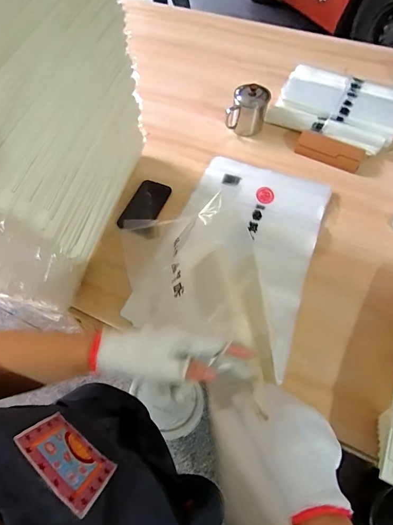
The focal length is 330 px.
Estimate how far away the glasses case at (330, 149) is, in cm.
80.7
